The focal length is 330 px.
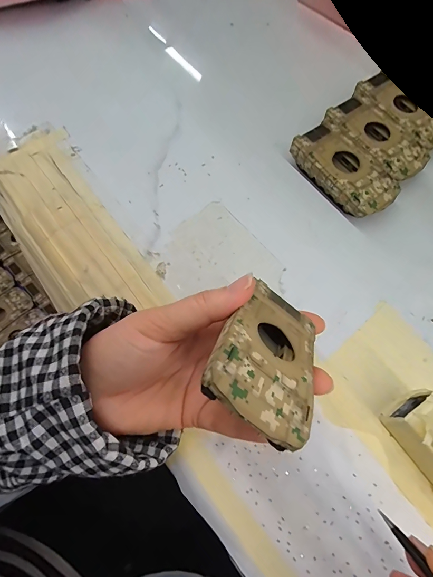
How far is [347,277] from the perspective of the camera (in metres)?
0.28

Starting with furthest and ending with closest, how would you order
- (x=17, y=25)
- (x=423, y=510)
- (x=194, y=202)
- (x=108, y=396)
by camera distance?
(x=17, y=25) > (x=194, y=202) > (x=423, y=510) > (x=108, y=396)

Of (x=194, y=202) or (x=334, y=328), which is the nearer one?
(x=334, y=328)

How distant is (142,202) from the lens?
298 millimetres

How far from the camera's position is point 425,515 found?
21.0 cm

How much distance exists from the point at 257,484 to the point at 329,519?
0.05 metres

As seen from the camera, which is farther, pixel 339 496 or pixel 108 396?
pixel 339 496

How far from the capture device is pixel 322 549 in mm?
200

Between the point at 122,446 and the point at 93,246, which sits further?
the point at 93,246

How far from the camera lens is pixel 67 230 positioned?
27.5 centimetres

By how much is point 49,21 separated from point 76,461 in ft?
1.52

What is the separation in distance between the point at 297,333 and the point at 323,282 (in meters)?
0.10

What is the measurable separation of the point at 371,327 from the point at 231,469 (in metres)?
0.15

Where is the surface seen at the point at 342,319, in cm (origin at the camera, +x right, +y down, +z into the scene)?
(10.0, 2.5, 26.1)

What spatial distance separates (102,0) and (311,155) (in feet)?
1.10

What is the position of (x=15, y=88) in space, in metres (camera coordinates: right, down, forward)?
(-0.228, -0.227, 0.390)

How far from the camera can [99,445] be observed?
0.523 ft

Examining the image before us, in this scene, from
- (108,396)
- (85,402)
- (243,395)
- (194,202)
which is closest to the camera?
(243,395)

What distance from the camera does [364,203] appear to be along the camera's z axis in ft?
0.92

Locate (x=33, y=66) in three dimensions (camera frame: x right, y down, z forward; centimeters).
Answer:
(-21.0, -25.6, 39.6)

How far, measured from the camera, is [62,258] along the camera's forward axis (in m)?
0.27

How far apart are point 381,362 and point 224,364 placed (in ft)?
0.56

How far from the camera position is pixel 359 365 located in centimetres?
24.7
